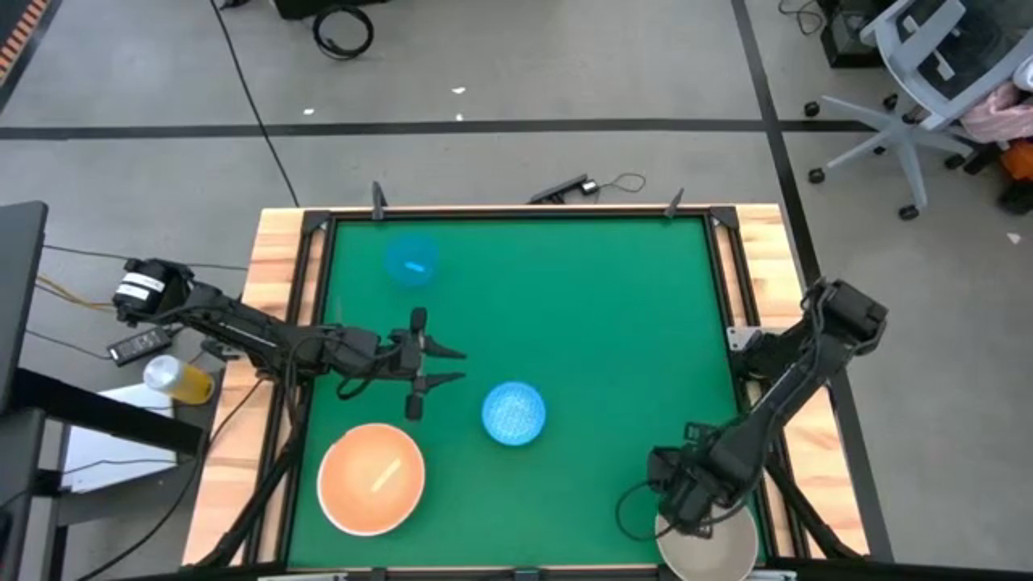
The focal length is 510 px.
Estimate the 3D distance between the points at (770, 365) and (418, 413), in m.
0.60
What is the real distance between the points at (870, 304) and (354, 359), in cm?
70.5
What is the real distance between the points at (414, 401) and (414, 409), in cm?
1.3
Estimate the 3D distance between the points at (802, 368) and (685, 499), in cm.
23.9
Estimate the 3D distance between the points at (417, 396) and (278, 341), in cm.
22.7
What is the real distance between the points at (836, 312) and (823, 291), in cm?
3.1
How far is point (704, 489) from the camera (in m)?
0.71
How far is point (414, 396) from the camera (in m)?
0.82
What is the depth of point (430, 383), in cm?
84.2
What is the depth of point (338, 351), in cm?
75.4
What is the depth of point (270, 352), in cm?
88.9
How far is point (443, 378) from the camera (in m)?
0.86
